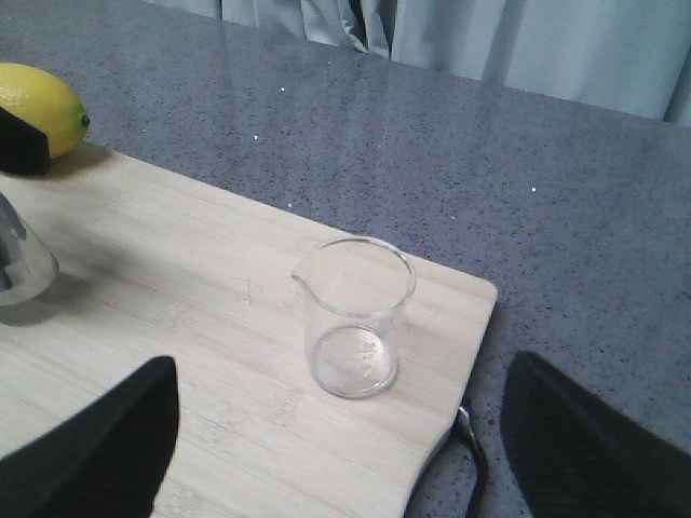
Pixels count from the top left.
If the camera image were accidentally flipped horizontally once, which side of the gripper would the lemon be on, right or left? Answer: right
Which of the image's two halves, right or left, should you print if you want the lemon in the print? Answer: left
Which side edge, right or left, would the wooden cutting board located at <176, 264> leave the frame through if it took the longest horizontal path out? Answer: right
